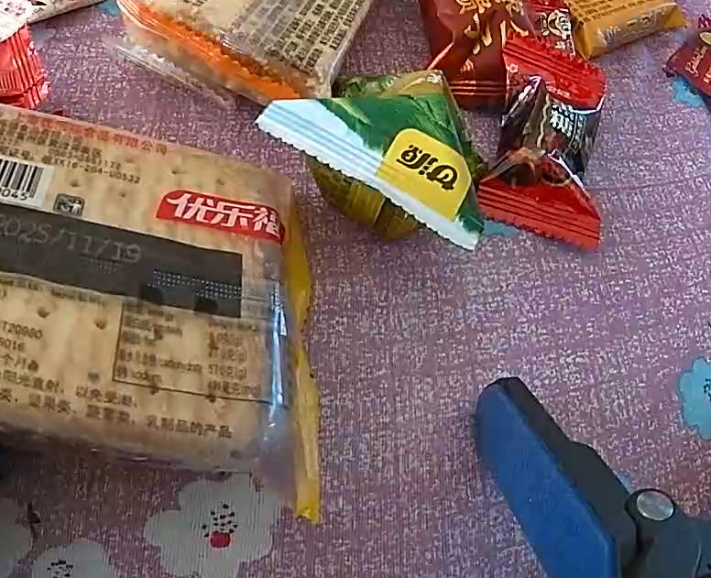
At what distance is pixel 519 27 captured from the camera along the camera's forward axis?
16.0cm

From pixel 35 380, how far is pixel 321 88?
0.096 metres

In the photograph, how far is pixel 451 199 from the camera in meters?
0.117

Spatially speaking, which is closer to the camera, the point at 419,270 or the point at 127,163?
the point at 127,163

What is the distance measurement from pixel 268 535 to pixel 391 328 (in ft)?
0.175

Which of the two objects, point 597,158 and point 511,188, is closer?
point 511,188

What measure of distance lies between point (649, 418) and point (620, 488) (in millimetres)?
57

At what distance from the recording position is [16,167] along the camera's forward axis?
0.091 m

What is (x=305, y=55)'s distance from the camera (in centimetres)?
13.7

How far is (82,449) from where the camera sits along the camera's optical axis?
0.266 ft

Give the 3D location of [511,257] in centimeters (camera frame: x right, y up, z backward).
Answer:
(4.2, 0.7, -14.5)

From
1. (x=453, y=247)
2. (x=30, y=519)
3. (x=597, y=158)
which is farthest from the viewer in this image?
(x=597, y=158)

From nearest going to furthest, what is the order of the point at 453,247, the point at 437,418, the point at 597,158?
the point at 437,418
the point at 453,247
the point at 597,158

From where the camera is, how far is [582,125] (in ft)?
0.506

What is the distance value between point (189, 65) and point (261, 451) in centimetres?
10.8

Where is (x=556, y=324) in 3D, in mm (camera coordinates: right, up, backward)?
(52, -10, -138)

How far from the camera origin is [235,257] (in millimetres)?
105

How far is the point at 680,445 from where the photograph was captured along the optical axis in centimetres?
12.6

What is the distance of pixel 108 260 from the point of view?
0.301 ft

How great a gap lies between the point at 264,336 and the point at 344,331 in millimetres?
31

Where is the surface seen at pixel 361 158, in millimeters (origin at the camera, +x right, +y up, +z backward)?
(2, 27, -118)

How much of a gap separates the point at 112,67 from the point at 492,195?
0.403 feet

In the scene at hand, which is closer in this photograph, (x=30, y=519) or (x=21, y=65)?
(x=30, y=519)
